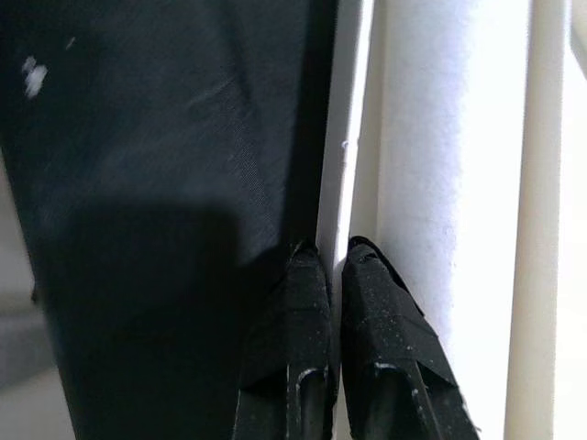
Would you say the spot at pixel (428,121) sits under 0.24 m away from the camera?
yes
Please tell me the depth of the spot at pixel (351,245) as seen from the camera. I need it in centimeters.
9.0 cm
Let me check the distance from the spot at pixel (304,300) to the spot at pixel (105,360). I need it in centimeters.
7.5 cm
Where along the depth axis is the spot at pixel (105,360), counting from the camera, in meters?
0.109 m
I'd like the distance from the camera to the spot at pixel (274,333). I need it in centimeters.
6.5 cm
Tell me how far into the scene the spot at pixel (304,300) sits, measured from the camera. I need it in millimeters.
69 mm
